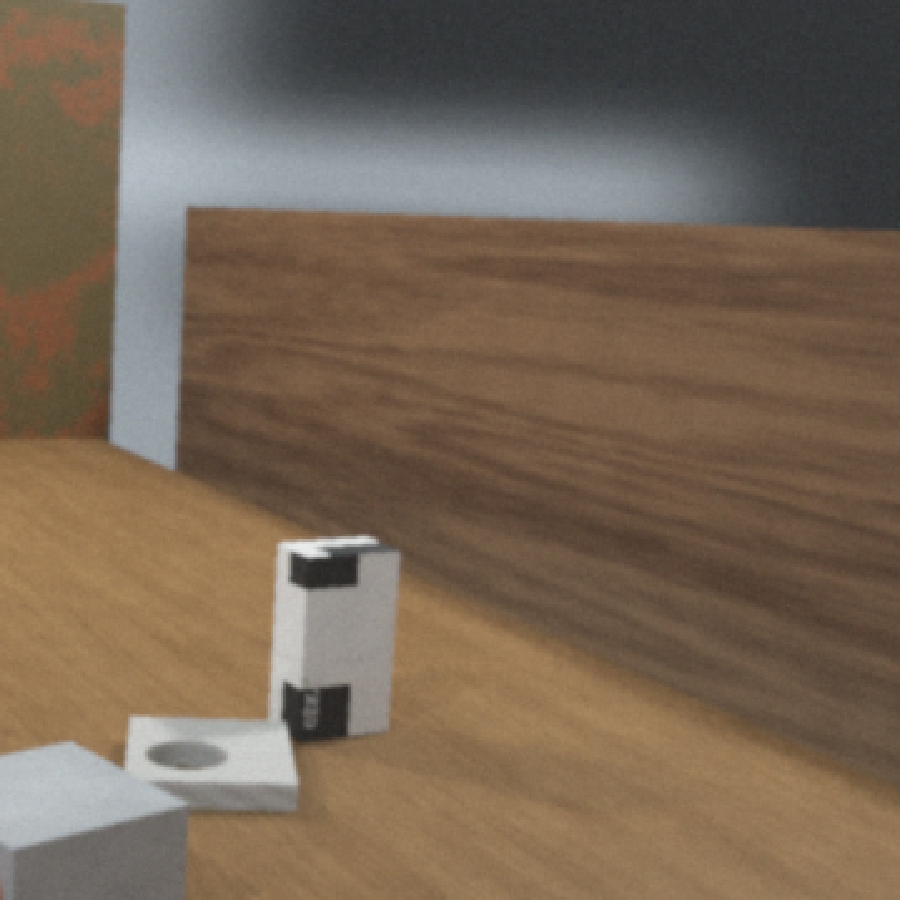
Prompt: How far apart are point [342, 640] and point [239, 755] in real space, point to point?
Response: 9 cm

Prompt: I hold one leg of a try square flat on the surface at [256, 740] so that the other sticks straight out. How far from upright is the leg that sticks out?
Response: 0°

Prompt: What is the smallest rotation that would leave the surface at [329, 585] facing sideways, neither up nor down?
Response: 0°

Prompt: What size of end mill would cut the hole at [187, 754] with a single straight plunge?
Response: 4 cm

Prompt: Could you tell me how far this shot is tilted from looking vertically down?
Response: 82°

